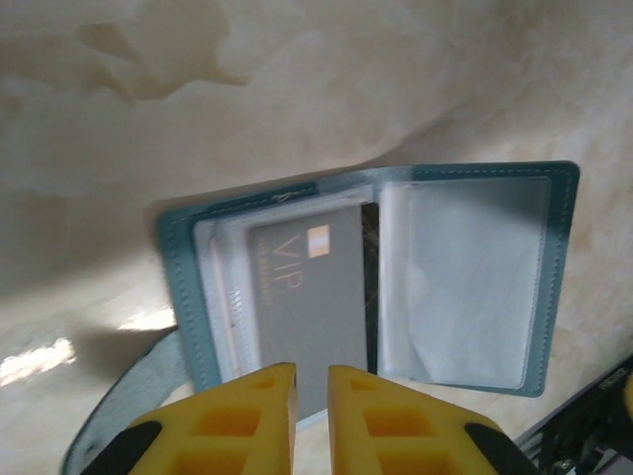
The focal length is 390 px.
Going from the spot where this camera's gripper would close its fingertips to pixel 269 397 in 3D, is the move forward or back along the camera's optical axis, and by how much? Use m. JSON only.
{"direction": "back", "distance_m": 0.021}

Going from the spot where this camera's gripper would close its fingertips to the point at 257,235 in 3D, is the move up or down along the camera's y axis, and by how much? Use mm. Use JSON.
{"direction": "up", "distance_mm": 36}

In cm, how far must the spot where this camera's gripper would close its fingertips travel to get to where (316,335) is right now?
6.0

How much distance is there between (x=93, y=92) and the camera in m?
0.104

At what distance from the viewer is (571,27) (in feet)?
0.649

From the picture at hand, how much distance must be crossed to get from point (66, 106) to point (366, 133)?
0.100 meters

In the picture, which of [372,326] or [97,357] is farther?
[372,326]

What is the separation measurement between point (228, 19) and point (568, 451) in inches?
16.80

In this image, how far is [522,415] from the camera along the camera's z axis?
0.292 metres

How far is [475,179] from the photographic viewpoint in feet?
0.477

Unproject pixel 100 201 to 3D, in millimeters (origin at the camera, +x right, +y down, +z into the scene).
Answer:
(-61, -11, 112)

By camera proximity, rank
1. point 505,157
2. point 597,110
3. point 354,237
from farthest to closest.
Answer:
1. point 597,110
2. point 505,157
3. point 354,237

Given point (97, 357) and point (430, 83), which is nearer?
point (97, 357)

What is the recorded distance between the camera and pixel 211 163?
12.5 centimetres

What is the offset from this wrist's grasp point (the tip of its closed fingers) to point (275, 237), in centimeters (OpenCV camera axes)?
(-1.3, -3.6, 3.9)

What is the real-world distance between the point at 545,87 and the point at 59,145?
22.0cm

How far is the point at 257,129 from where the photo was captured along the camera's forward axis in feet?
0.426

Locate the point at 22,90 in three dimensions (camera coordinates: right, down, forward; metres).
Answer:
(-0.072, -0.038, 0.097)

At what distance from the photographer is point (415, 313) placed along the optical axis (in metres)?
0.171

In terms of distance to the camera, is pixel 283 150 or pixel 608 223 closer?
pixel 283 150

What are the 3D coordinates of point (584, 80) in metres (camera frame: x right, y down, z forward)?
(0.154, -0.090, 0.216)

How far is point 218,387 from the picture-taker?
0.077 meters

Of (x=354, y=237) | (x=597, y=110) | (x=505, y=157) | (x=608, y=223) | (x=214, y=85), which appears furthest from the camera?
(x=608, y=223)

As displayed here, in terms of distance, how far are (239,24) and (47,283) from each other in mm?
95

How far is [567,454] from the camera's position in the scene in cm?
34.5

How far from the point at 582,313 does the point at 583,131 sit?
0.145m

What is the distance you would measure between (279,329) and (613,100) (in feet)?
0.820
